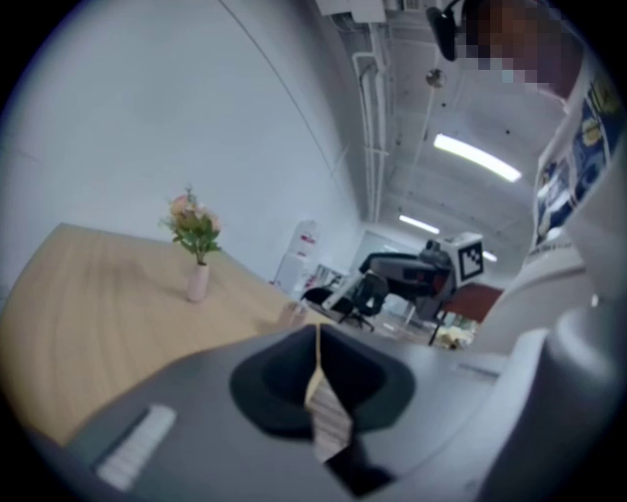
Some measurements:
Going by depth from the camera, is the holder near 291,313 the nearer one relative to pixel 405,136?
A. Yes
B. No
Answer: A. Yes
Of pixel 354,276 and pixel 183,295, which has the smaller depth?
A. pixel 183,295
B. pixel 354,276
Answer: B. pixel 354,276
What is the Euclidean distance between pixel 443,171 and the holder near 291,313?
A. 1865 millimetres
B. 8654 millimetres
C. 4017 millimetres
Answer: C. 4017 millimetres
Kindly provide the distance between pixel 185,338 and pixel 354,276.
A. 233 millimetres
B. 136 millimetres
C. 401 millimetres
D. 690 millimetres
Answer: C. 401 millimetres
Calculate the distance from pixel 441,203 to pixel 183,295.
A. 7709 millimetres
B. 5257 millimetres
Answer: B. 5257 millimetres
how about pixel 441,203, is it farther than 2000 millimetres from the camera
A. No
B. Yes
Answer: B. Yes
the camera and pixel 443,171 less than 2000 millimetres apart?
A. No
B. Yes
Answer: A. No
